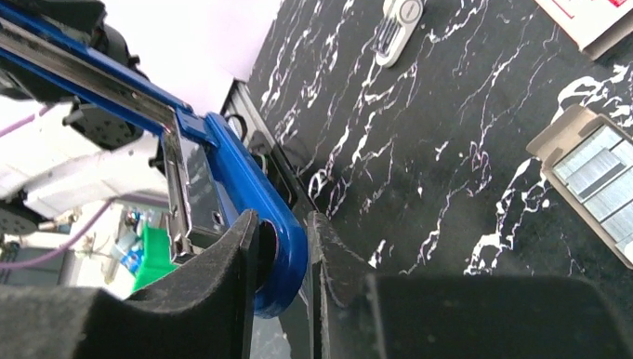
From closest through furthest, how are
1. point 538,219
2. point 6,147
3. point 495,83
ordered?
point 538,219, point 495,83, point 6,147

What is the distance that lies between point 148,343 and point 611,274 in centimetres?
22.2

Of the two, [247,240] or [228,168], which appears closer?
[247,240]

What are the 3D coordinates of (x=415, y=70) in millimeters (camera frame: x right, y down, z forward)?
(87, -96, 352)

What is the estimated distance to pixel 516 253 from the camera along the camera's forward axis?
0.787 feet

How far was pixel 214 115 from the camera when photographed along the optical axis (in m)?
0.26

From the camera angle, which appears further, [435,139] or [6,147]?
[6,147]

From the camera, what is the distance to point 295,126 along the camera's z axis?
0.53 m

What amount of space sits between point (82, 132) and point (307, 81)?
0.27 metres

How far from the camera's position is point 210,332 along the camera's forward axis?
7.3 cm

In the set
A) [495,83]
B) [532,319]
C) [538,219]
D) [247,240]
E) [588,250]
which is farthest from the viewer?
[495,83]

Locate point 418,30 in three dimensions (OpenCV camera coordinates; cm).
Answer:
(9.2, -13.5, 36.2)

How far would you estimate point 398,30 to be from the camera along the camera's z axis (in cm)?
37.0

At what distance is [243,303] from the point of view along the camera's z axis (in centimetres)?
10.9

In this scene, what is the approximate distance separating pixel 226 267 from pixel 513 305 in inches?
2.73

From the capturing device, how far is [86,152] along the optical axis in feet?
1.44

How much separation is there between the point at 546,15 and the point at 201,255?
268mm

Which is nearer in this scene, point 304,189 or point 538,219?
point 538,219

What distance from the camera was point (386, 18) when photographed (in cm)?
40.4

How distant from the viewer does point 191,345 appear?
0.06 metres

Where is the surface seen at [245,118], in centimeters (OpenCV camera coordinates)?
(-12.3, -10.6, 69.8)

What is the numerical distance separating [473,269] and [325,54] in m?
0.34

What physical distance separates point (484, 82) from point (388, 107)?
0.10 meters
